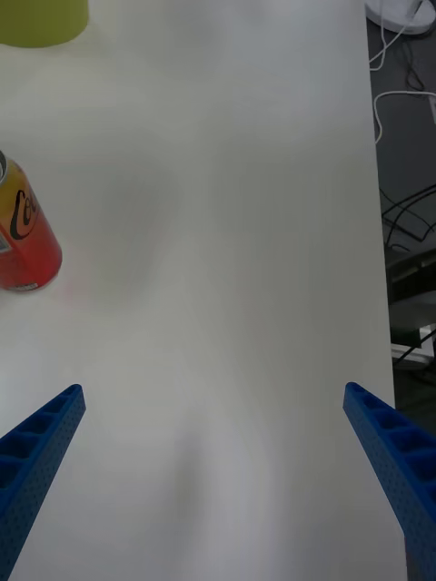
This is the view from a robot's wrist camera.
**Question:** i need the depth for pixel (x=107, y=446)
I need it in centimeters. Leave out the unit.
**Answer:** 27.2

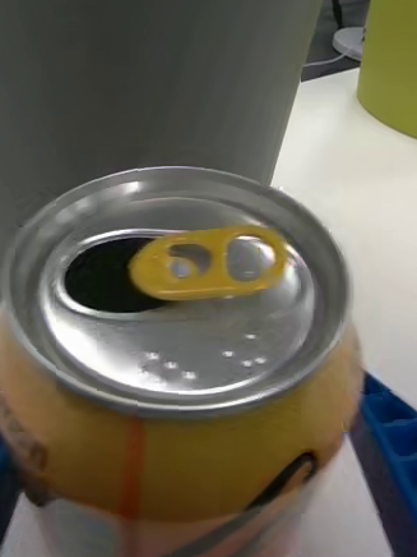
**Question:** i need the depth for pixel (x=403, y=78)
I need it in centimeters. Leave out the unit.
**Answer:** 36.0

